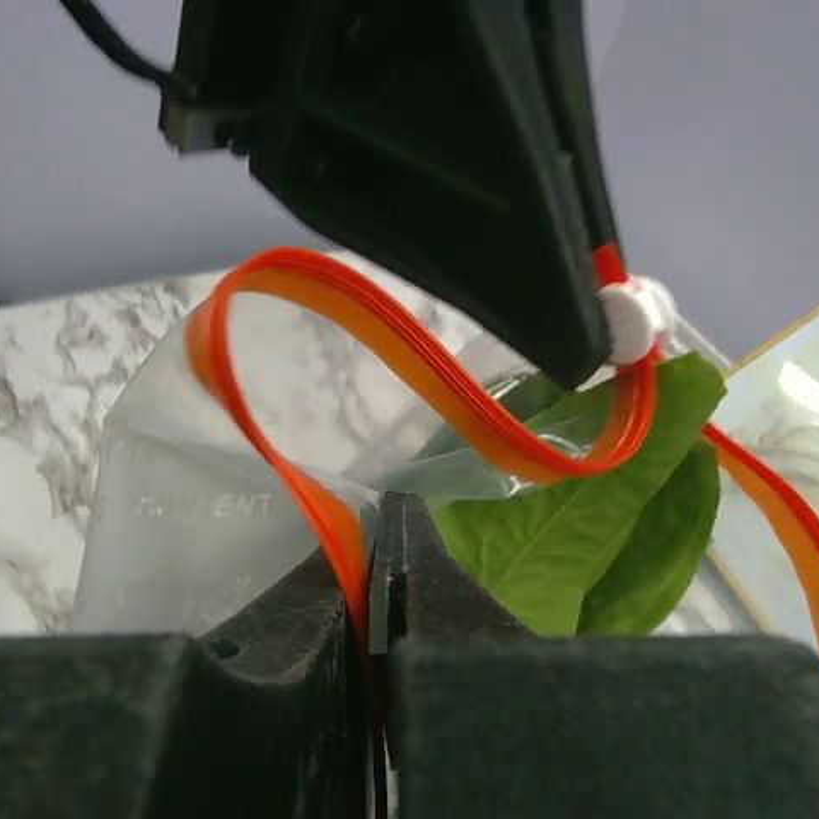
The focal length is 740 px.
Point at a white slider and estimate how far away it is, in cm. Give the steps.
Pixel: (638, 302)
Opposite edges: (634, 276), (646, 354)
Size in the image = sqrt((646 - 634)^2 + (354 - 276)^2) = 79 px
Physical size ≈ 1.5 cm
Depth = focal length * physical size / size in the image = 740 * 1.5 / 79 = 14.1 cm
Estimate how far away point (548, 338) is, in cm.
14.6
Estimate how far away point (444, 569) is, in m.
0.100
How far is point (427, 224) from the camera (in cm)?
15.2
